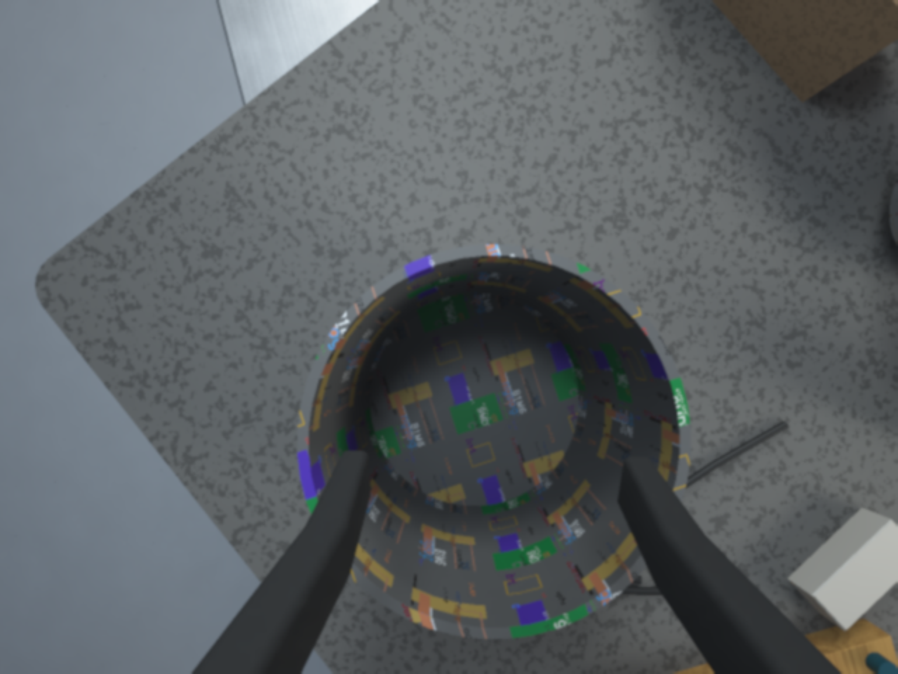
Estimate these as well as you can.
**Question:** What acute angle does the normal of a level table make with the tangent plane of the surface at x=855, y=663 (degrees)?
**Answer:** About 90 deg.

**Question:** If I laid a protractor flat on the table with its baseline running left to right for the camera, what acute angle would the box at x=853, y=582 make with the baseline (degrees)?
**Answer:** About 43 deg.

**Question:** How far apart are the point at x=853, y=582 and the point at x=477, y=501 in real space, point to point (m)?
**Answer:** About 0.189 m.

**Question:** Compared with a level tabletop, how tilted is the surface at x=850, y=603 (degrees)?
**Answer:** About 0 deg.

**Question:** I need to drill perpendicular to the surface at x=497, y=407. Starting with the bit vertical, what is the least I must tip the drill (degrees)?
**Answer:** About 0 deg.

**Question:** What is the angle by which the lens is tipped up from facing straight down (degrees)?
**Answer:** About 1 deg.

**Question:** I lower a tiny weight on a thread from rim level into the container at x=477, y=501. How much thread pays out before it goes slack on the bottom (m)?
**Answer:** About 0.105 m.

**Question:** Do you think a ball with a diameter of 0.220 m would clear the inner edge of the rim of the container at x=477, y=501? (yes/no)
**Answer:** No.

